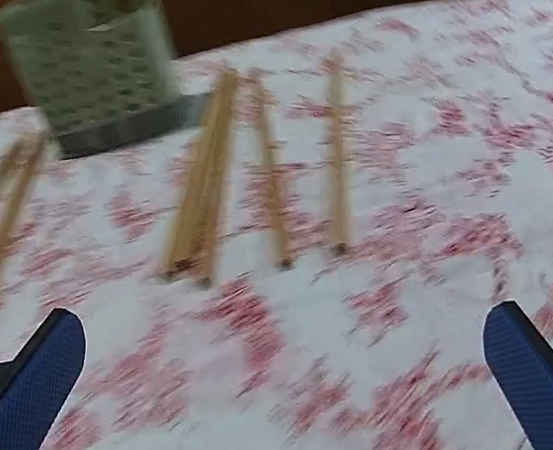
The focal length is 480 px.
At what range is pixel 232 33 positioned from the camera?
1490 mm

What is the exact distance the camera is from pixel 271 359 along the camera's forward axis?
0.709 feet

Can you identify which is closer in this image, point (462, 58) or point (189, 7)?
point (462, 58)

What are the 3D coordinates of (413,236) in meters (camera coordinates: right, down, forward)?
(0.073, 0.007, 0.251)

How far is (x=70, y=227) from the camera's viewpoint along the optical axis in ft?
1.068

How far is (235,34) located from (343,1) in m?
0.377

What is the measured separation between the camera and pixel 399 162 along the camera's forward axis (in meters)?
0.300

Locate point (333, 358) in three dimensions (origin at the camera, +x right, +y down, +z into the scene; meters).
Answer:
(0.025, 0.060, 0.209)

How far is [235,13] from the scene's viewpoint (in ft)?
4.753

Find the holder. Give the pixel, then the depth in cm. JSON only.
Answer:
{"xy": [96, 55], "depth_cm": 34.3}

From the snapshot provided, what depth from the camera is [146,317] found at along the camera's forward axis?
9.84 inches

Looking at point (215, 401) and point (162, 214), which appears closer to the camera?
point (215, 401)

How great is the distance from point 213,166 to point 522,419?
28.2 cm

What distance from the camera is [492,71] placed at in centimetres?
36.2

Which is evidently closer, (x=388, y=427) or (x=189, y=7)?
(x=388, y=427)

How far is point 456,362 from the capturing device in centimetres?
19.3

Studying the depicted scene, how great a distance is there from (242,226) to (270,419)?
0.125 meters

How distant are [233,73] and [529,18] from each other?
0.326 metres
